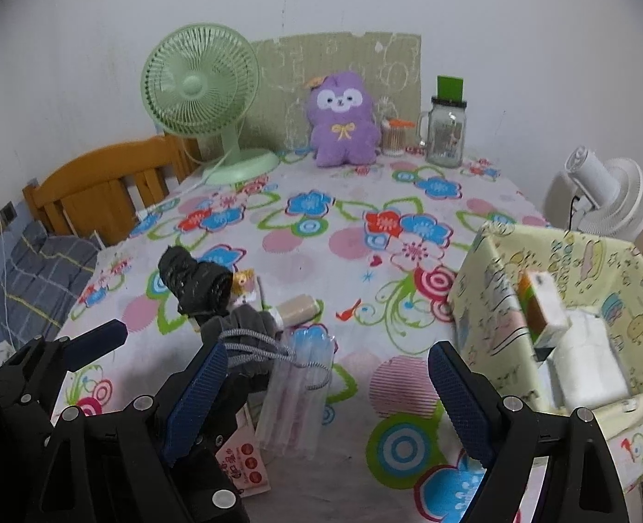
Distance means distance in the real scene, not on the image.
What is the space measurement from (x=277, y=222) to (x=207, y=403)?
1.070ft

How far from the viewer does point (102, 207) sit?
0.744 meters

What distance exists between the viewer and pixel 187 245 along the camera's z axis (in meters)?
0.375

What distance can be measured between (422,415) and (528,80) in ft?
2.530

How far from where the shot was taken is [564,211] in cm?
66.3

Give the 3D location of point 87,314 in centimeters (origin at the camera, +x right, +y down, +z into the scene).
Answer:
(-31.2, 6.8, 28.0)

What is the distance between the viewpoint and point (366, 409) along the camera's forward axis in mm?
186

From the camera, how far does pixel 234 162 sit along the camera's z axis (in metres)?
0.557

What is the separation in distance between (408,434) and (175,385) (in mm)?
162

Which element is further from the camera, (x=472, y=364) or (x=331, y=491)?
(x=472, y=364)

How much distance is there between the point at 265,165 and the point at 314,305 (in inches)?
15.84

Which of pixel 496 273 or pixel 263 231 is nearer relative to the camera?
pixel 496 273

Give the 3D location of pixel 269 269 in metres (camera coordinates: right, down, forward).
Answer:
(-0.058, 0.009, 0.317)

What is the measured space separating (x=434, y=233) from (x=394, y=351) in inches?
7.21

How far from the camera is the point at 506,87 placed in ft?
1.605

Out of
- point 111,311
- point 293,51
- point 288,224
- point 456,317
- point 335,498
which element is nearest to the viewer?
point 335,498

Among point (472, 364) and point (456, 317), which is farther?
point (456, 317)

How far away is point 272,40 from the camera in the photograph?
1.610 ft

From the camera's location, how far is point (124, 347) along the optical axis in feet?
0.793

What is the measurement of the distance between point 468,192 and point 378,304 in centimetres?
29.9

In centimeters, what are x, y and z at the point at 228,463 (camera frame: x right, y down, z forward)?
(-6.4, 13.6, 15.1)

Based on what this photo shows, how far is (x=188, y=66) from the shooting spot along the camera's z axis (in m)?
0.345

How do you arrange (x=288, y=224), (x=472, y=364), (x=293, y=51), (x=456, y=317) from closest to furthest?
(x=472, y=364)
(x=456, y=317)
(x=288, y=224)
(x=293, y=51)
